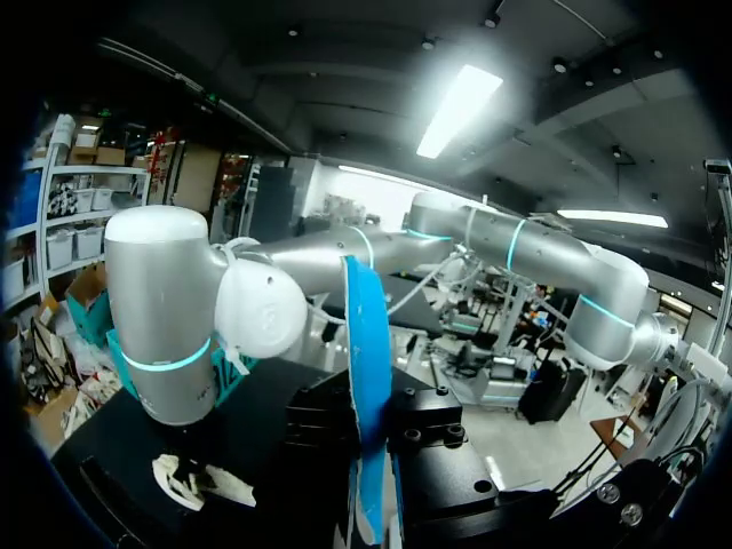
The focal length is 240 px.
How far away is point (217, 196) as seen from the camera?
10.727ft

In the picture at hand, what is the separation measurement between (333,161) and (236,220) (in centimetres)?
258.4

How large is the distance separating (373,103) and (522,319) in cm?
341.1

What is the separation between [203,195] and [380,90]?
319.2cm

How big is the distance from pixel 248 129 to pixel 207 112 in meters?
1.101

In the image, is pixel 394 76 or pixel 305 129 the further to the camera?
pixel 305 129

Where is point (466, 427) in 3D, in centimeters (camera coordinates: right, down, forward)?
(70.6, 110.6, 150.1)

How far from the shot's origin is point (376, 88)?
2392 mm

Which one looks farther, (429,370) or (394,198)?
(394,198)

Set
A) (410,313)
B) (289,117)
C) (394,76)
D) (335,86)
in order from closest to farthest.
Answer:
(410,313), (394,76), (335,86), (289,117)

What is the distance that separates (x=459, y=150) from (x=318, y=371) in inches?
151.93

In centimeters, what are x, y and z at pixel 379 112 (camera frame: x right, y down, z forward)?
(9.1, -261.0, 307.1)

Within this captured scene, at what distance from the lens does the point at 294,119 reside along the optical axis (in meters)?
3.691

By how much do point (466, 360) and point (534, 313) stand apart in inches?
33.70

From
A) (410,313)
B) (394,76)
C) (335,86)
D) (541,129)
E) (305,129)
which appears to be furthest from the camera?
(305,129)

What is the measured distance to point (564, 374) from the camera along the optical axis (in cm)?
140.9

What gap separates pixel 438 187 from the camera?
4.719m

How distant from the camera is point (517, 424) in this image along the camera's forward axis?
1.540m

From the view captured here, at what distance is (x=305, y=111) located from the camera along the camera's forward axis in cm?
344.4

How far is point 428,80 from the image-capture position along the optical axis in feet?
6.396

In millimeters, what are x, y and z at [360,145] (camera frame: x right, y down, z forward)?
(-271, -2971, 4688)

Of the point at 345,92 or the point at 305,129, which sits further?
the point at 305,129

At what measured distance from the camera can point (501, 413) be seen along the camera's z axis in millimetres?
1689
